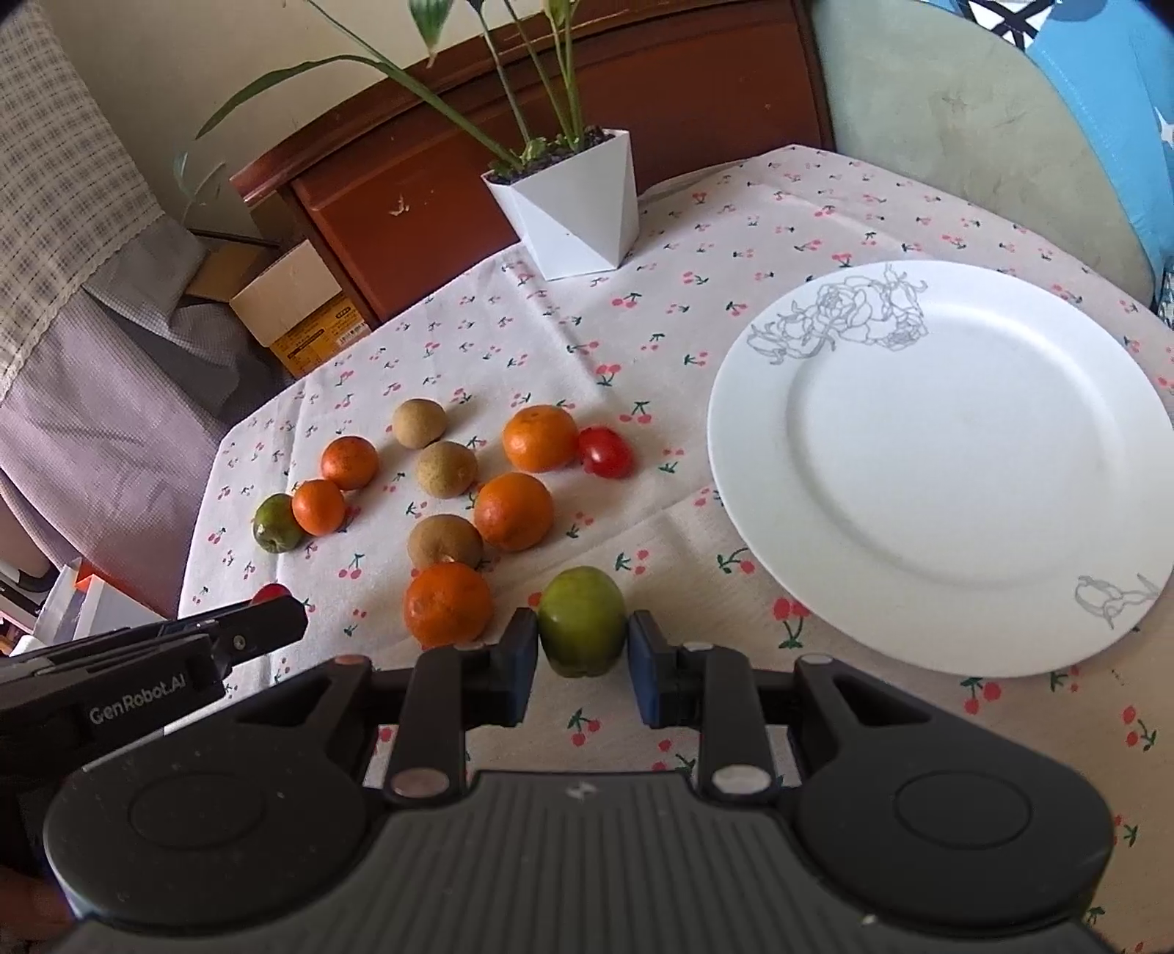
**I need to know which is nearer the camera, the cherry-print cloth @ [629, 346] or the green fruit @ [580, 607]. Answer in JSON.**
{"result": "green fruit"}

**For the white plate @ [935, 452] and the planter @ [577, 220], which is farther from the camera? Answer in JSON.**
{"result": "planter"}

